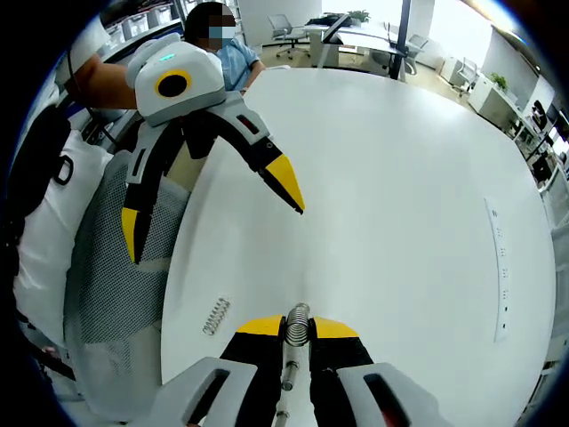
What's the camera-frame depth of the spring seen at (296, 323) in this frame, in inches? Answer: About 4.0 inches.
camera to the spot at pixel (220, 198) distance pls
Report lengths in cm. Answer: Around 27.2 centimeters.
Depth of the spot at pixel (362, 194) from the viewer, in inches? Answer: About 10.1 inches.
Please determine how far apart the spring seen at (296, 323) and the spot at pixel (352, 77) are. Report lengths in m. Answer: They're about 0.605 meters apart.
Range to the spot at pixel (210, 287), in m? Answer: That's 0.224 meters.
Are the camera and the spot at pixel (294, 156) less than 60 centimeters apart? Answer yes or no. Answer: yes
